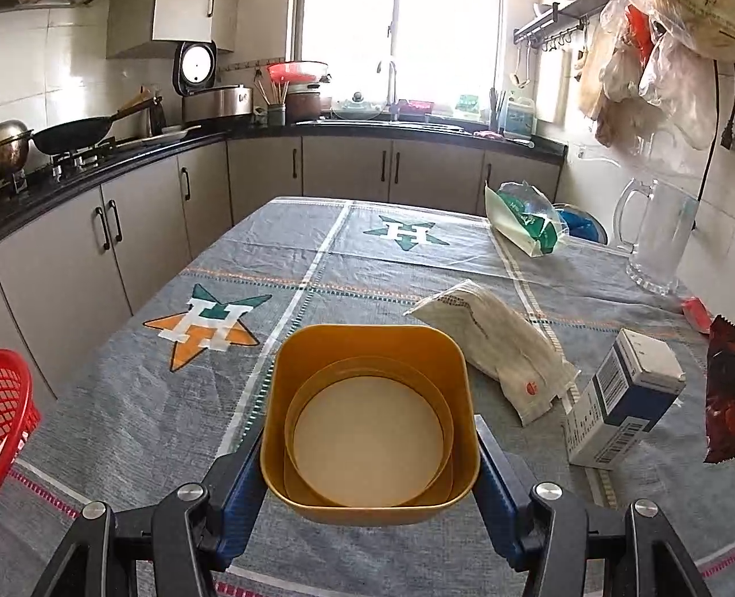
Q: Quick one: how much further out is pixel column 172, row 411 than pixel column 563, row 499?
A: 111 mm
Q: What's the distance to pixel column 494, row 52 from the camera position?
A: 1492 mm
Q: please estimate depth for pixel column 460, row 172
A: 1324 mm
Q: Would you say pixel column 465, row 534 lies more than 60 mm from where the camera is? Write 1 for yes and 0 for no.
A: 1
Q: Identify the one closer to the camera: pixel column 496, row 345 or pixel column 236, row 123.
A: pixel column 496, row 345
Q: Between pixel column 460, row 172 and pixel column 236, row 123, how far is it?
A: 997 mm
